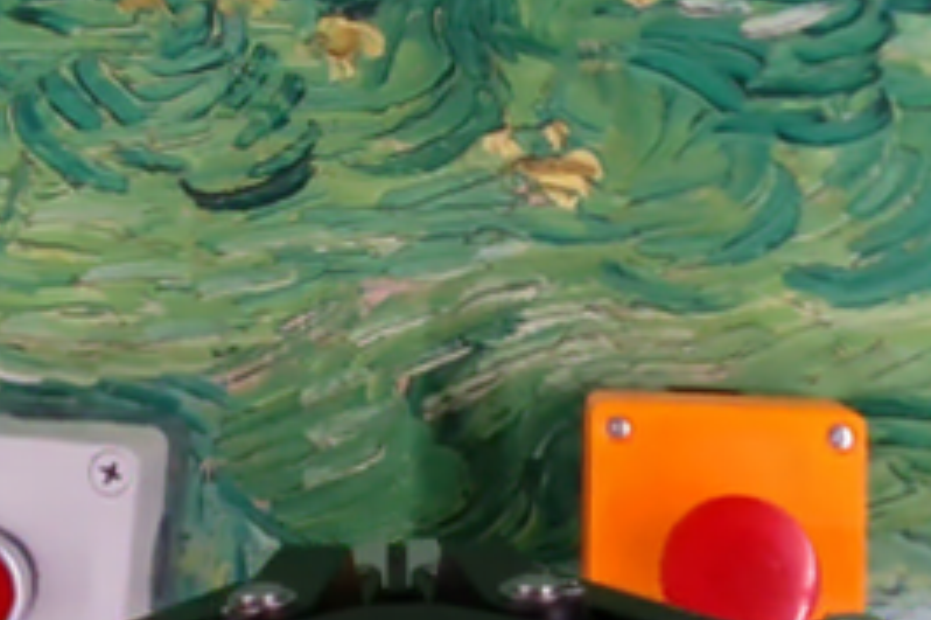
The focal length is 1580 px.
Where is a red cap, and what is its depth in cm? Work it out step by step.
Location: (740, 576)
Edges: (666, 539), (821, 582)
Apparent size = sqrt((821 - 666)**2 + (582 - 539)**2) = 161 px
Physical size ~ 3.9 cm
Depth = focal length * physical size / apparent size = 1580 * 3.9 / 161 = 38.3 cm
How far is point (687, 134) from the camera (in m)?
0.485
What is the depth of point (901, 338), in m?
0.479
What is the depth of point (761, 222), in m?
0.483
